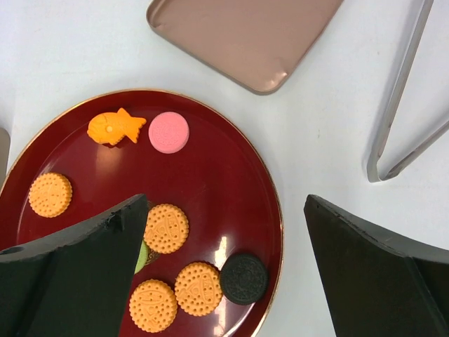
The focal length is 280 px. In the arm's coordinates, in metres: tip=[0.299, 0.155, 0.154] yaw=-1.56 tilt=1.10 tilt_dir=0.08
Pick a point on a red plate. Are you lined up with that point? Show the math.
Red plate: at (217, 178)
Going straight down, the gripper lands at: (245, 214)
Gap right in the image ~ -0.028 m
Gap up in the image ~ 0.037 m
Image right, in the arm's axes = (cos(yaw), sin(yaw)) = (cos(-1.56), sin(-1.56)) = (0.011, -1.000)
Image up, in the arm's axes = (-sin(yaw), cos(yaw)) = (1.000, 0.011)
Move = gap right * image right + gap up * image up = -0.028 * (0.011, -1.000) + 0.037 * (1.000, 0.011) = (0.037, 0.028) m
New position = tip + move = (0.299, 0.155) + (0.037, 0.028) = (0.336, 0.183) m
Distance to move = sqrt(0.037**2 + 0.028**2) = 0.046 m
Lined up (within 0.02 m)? 0.046 >= 0.02, so no
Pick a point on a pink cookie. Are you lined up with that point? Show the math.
Pink cookie: at (169, 129)
Going straight down, the gripper lands at: (245, 214)
Gap right in the image ~ -0.079 m
Gap up in the image ~ 0.091 m
Image right, in the arm's axes = (cos(yaw), sin(yaw)) = (cos(-1.56), sin(-1.56)) = (0.011, -1.000)
Image up, in the arm's axes = (-sin(yaw), cos(yaw)) = (1.000, 0.011)
Move = gap right * image right + gap up * image up = -0.079 * (0.011, -1.000) + 0.091 * (1.000, 0.011) = (0.090, 0.080) m
New position = tip + move = (0.299, 0.155) + (0.090, 0.080) = (0.389, 0.235) m
Distance to move = sqrt(0.090**2 + 0.080**2) = 0.120 m
Lined up (within 0.02 m)? 0.120 >= 0.02, so no
